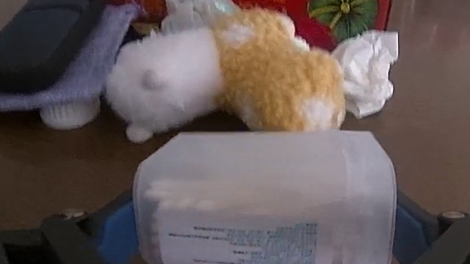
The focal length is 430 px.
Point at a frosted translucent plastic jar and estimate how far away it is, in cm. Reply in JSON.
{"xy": [266, 205], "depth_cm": 11.2}
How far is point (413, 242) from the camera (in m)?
0.106
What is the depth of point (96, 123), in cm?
25.4
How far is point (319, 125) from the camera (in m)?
0.217
